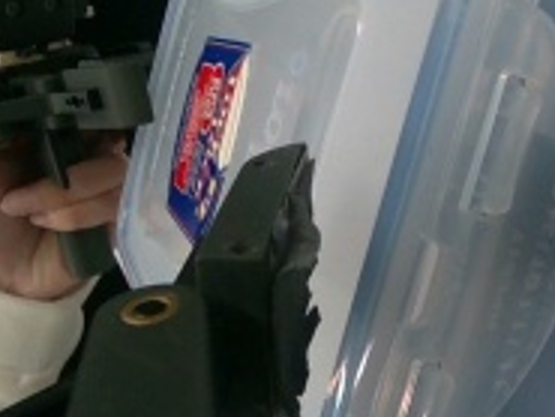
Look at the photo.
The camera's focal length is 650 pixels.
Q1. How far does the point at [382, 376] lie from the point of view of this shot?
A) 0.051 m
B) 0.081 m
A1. B)

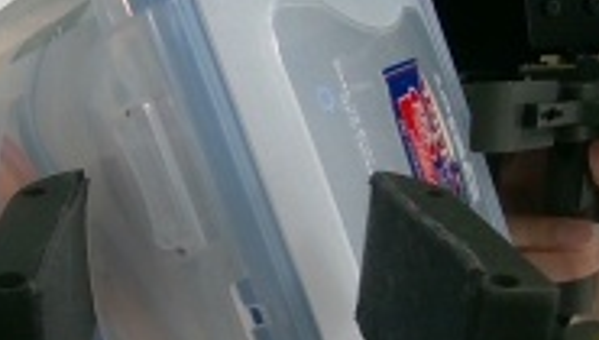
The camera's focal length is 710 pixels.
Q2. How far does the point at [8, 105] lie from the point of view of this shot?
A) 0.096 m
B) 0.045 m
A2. A)

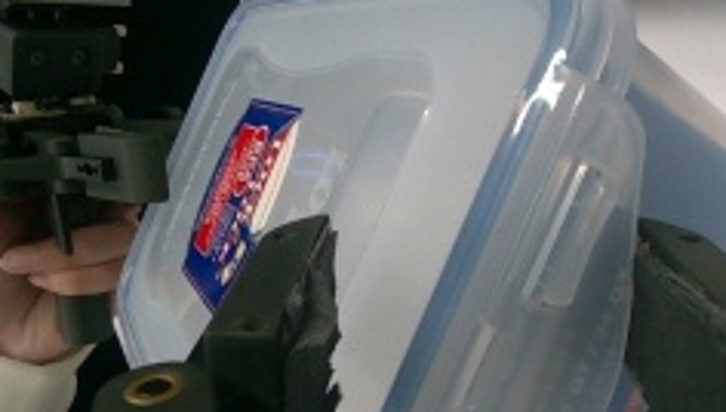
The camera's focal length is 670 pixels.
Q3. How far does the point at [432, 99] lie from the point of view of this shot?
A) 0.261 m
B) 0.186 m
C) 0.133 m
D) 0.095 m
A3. D)

